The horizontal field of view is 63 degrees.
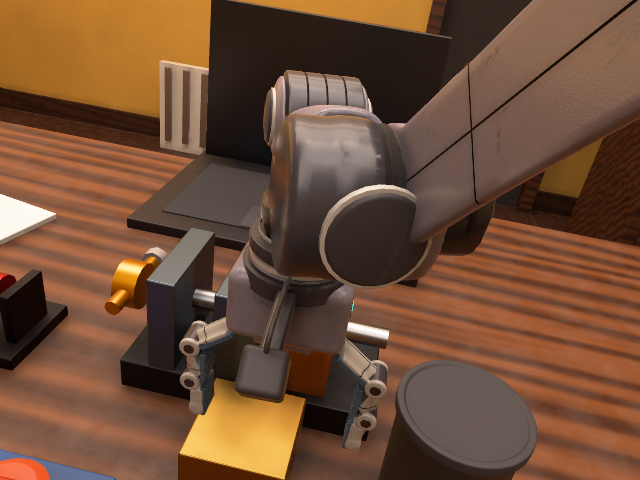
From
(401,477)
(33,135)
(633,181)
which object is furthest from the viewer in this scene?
(633,181)

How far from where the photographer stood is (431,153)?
0.158 metres

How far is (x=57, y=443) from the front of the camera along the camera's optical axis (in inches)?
18.63

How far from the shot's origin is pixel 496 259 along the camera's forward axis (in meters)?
0.902

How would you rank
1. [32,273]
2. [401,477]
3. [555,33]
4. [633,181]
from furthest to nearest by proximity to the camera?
[633,181] → [32,273] → [401,477] → [555,33]

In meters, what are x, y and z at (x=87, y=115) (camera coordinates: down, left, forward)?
(-0.814, 1.521, 3.407)

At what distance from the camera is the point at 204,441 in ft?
1.418

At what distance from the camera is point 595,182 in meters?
2.253

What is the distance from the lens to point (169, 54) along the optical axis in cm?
315.8

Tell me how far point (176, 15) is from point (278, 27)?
2.414m

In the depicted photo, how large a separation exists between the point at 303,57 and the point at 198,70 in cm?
220.2

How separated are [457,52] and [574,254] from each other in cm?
217.3

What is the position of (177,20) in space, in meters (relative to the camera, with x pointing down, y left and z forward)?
(-1.289, 0.837, 3.058)

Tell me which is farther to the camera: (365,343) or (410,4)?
(410,4)

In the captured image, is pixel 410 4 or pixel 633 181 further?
pixel 410 4

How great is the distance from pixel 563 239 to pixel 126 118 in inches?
119.16

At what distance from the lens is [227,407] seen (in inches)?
18.37

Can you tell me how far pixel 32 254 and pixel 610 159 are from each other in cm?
217.5

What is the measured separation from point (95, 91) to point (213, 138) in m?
2.690

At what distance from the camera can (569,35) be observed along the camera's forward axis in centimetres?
9.8

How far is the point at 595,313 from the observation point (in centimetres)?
79.4

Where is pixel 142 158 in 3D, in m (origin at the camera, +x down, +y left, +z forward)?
(-0.167, 0.364, 1.069)
